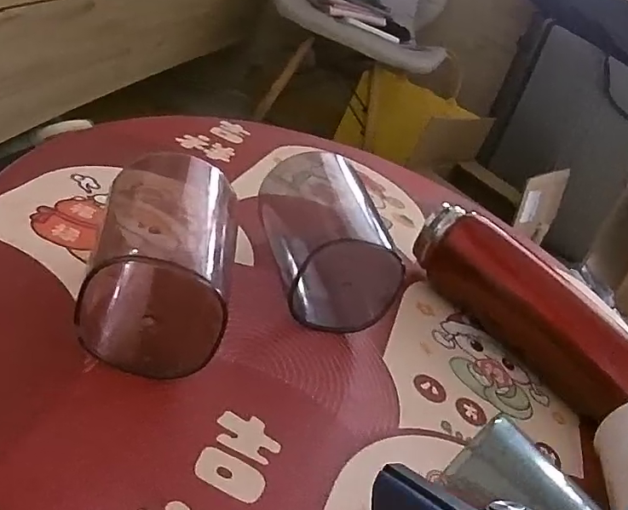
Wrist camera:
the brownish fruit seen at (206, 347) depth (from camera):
Not found.
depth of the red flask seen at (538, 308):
39.9 cm.
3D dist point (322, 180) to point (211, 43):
140.1 cm.
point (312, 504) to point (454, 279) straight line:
22.2 cm.
